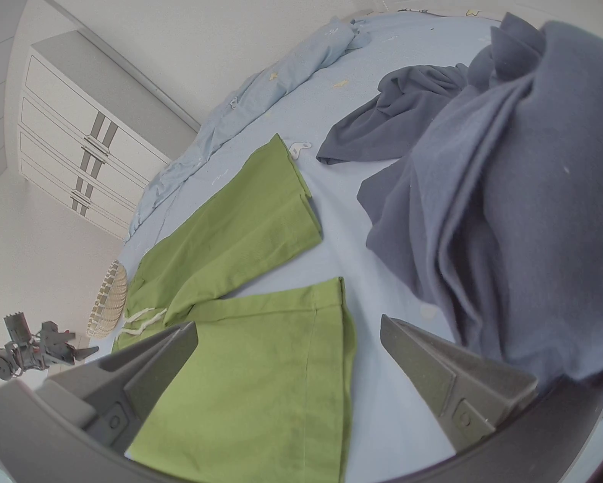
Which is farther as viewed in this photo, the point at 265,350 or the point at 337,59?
the point at 337,59

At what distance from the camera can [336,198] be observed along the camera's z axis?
0.193 m

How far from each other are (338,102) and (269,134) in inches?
6.37

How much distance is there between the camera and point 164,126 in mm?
1131

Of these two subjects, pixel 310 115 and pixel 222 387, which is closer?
pixel 222 387

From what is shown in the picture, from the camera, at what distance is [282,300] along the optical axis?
154mm

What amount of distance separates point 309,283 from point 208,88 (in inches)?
67.77

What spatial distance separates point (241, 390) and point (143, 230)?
920 millimetres

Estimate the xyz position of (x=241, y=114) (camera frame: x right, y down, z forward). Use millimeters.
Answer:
(-178, -388, 514)

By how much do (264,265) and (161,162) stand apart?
1475 millimetres

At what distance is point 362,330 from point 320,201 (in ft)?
0.424

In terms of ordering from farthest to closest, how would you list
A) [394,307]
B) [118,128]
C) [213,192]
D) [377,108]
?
[118,128], [213,192], [377,108], [394,307]

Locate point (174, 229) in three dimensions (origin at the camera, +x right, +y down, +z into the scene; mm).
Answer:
(-325, -28, 447)

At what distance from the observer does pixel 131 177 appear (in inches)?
46.29

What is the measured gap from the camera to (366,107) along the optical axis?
21.4 cm

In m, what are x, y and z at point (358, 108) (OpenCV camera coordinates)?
(0.077, -0.168, 0.219)

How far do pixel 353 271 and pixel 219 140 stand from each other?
61.1 centimetres

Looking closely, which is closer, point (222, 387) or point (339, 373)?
point (339, 373)

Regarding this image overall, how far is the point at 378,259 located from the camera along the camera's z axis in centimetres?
14.2

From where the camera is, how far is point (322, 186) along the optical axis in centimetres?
21.3

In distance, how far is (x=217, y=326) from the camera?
17.6 centimetres

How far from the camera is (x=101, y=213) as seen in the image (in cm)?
142.6

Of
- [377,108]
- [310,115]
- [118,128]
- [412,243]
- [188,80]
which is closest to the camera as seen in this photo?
[412,243]
